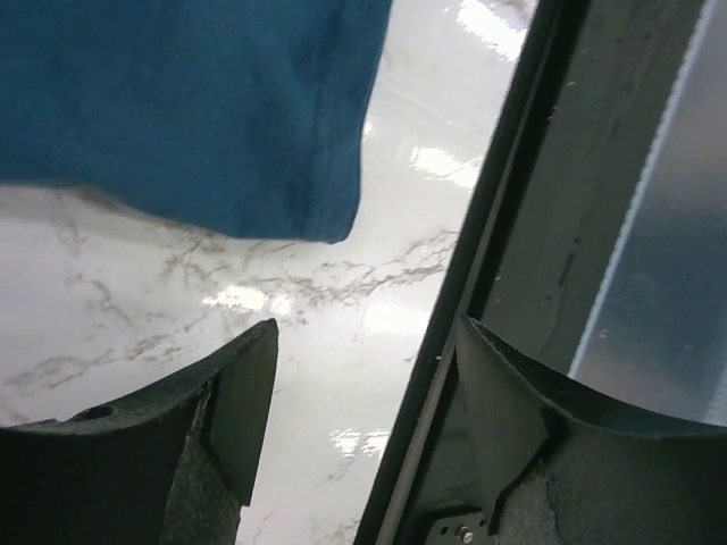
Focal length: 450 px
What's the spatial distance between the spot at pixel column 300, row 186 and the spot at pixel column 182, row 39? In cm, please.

6.1 cm

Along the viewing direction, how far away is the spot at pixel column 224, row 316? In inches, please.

7.3 in

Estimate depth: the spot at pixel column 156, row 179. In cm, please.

14.2 cm

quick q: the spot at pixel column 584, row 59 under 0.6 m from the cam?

yes

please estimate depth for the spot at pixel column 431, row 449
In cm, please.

28.2 cm

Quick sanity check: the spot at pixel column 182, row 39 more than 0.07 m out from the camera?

yes

